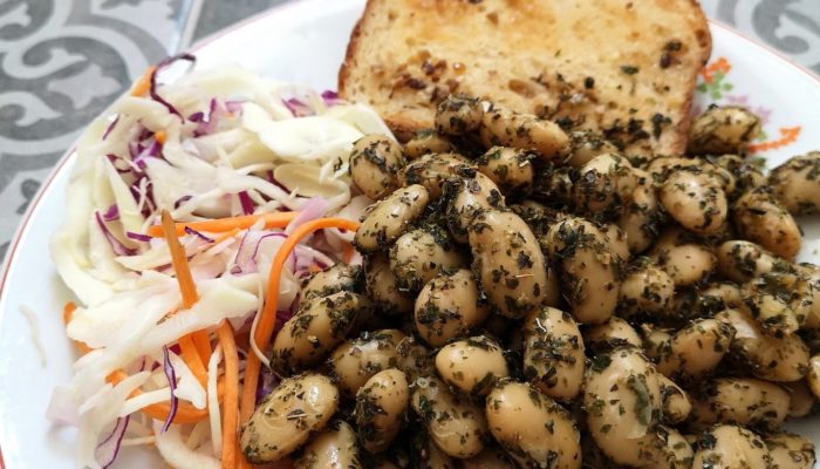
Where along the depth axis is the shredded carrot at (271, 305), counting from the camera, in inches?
9.8 in
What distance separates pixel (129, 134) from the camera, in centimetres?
28.8 cm
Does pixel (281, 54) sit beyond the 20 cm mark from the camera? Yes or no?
Yes
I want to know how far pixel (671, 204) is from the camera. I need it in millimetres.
242 mm
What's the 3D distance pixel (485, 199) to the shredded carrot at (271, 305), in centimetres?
6.0 cm
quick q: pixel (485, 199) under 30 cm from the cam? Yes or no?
Yes
